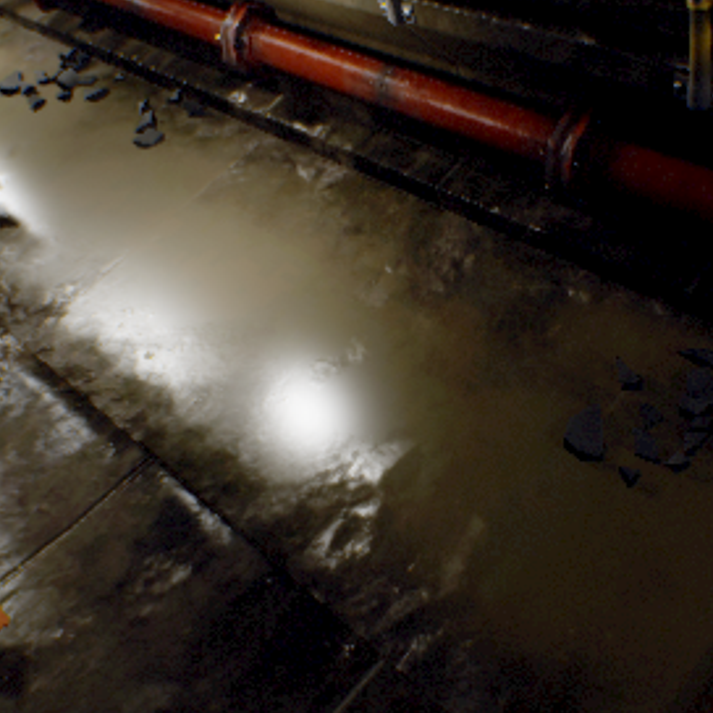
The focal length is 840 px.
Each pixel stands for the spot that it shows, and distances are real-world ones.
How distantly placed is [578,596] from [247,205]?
2.58 metres

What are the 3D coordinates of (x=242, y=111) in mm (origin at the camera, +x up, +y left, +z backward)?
(1311, 590, -4624)

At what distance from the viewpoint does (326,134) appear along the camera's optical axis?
13.8 feet

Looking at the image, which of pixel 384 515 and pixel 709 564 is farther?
pixel 384 515

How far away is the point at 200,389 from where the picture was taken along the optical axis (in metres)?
3.57

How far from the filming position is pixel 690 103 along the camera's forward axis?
238 cm

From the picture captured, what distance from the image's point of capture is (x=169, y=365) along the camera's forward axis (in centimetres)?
372

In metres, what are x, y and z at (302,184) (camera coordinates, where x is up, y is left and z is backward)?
(0.84, 0.25, -4.22)

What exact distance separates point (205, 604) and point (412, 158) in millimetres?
2179

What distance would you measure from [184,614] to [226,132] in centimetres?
284

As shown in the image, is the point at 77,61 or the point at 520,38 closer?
the point at 520,38

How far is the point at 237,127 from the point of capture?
15.5 ft

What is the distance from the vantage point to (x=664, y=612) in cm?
241

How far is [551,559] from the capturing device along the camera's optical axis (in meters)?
2.63

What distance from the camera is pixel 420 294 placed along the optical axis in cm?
352

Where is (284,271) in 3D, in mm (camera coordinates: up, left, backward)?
(381, 310, -3866)

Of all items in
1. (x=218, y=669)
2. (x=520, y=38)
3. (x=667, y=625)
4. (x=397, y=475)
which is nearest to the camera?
(x=667, y=625)

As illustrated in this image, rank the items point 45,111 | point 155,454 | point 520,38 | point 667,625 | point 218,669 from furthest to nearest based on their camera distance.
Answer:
point 45,111
point 155,454
point 520,38
point 218,669
point 667,625

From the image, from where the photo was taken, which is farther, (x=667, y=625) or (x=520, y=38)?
(x=520, y=38)

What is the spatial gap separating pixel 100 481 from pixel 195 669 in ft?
3.01

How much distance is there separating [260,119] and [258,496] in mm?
2250

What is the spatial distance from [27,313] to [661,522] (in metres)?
3.13

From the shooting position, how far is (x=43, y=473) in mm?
3351
